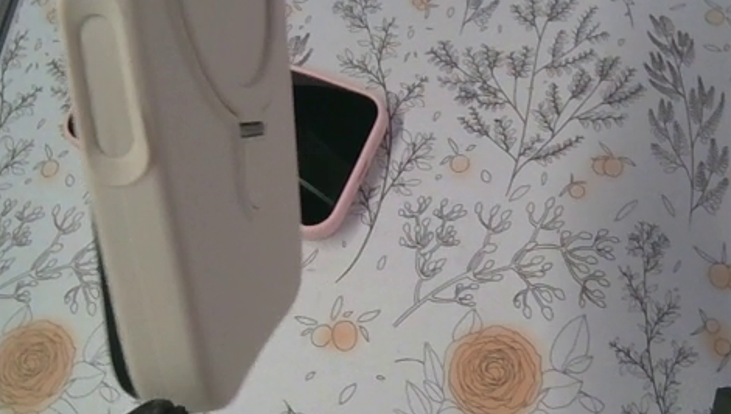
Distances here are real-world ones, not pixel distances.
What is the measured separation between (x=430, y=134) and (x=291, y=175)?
0.552 ft

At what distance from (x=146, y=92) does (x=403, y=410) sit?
20.8 centimetres

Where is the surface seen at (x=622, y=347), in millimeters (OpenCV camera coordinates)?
(106, 58, 264)

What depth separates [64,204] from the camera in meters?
0.339

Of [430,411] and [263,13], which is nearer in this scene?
[263,13]

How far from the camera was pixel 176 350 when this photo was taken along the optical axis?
101mm

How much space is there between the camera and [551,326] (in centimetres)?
27.3

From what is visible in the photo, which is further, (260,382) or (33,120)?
(33,120)

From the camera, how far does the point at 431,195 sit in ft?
1.000

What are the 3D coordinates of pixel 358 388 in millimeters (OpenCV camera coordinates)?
(-2, 75, 280)

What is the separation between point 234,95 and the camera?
0.406ft

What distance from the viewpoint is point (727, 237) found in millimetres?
272

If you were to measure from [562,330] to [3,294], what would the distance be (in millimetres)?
253

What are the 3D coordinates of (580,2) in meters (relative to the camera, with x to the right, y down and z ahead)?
(0.110, -0.104, 0.328)

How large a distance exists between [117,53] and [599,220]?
0.236 m

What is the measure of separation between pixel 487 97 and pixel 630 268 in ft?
0.345

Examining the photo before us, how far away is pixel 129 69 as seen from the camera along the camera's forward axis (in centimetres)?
9.5

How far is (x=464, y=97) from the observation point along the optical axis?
32.0 cm

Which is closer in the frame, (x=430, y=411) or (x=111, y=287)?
(x=111, y=287)

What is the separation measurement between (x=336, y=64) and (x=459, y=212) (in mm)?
102

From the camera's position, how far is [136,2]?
0.309ft

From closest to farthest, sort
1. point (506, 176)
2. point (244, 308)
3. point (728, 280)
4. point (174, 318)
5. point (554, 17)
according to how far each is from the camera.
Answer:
point (174, 318), point (244, 308), point (728, 280), point (506, 176), point (554, 17)

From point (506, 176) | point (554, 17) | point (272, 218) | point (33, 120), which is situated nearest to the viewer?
point (272, 218)
